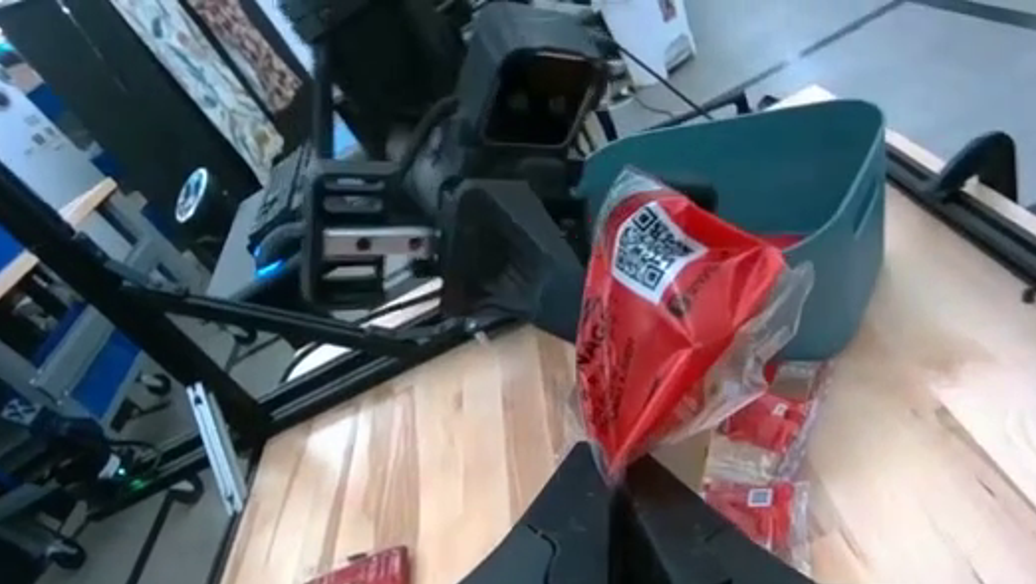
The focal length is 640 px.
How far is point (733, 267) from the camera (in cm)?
9.1
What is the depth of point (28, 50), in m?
3.385
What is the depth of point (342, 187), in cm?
24.2
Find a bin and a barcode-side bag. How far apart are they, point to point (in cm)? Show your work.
Bin: pixel (790, 159), depth ~ 52.8 cm
Barcode-side bag: pixel (697, 294), depth ~ 9.1 cm
Difference in the image plane ~ 24.5 cm
Depth difference = 52.8 - 9.1 = 43.7 cm
Total distance = sqrt(difference in the image plane**2 + depth difference**2) = sqrt(24.5**2 + 43.7**2) = 50.1 cm
